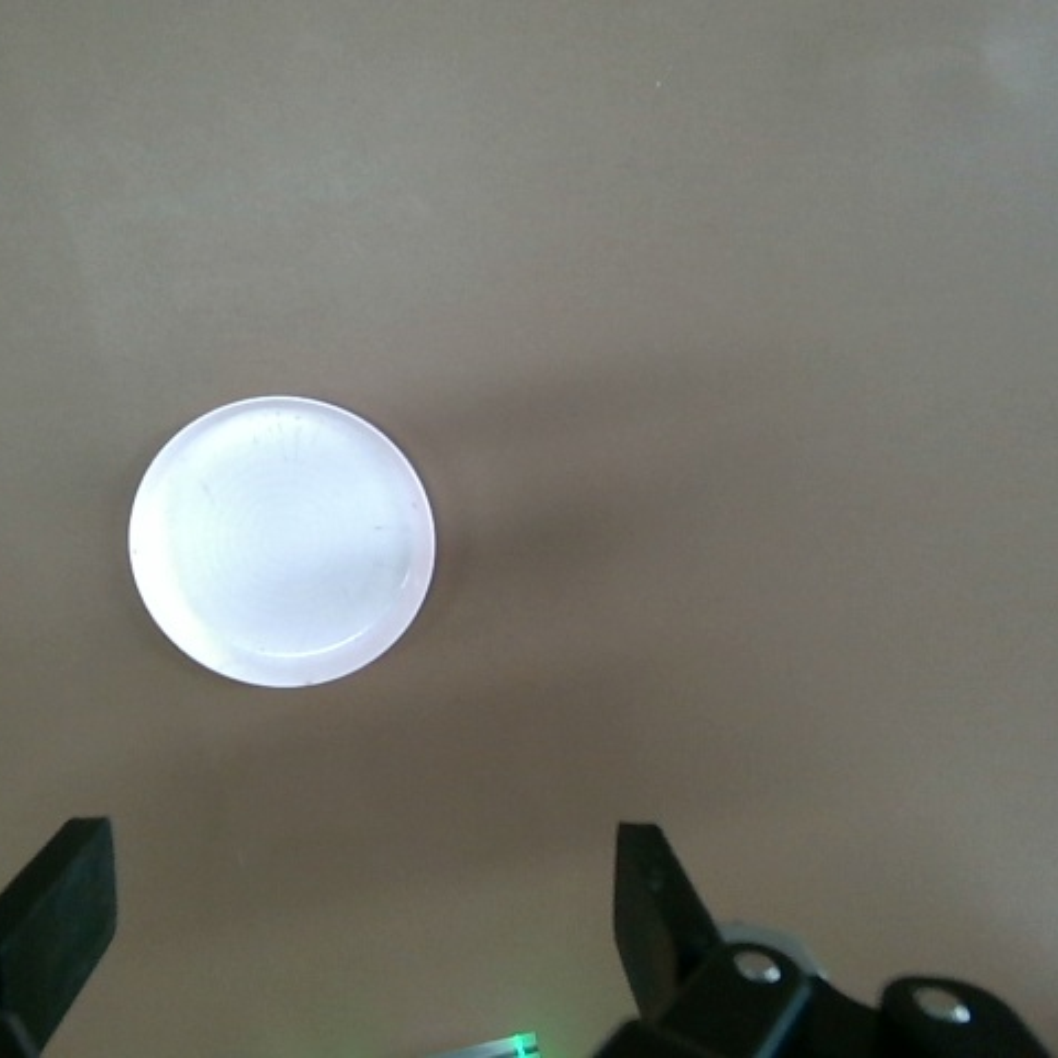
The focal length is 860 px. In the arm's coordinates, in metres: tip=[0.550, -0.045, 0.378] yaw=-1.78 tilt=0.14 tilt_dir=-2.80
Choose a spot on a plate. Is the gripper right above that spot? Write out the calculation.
Plate: pixel (281, 534)
Where the gripper would land: (362, 487)
Gap right in the image ≈ -0.051 m
Gap up in the image ≈ -0.028 m
Image right, in the arm's axes = (cos(yaw), sin(yaw)) = (cos(-1.78), sin(-1.78)) = (-0.208, -0.978)
Image up, in the arm's axes = (-sin(yaw), cos(yaw)) = (0.978, -0.208)
Move = gap right · image right + gap up · image up = -0.051 · (-0.208, -0.978) + (-0.028) · (0.978, -0.208) = (-0.017, 0.056) m
Target = tip + move = (0.550, -0.045) + (-0.017, 0.056) = (0.533, 0.011) m
Length of the move = √((-0.017)² + 0.056²) = 0.059 m
Lined up (within 0.02 m)? 0.059 ≥ 0.02, so no
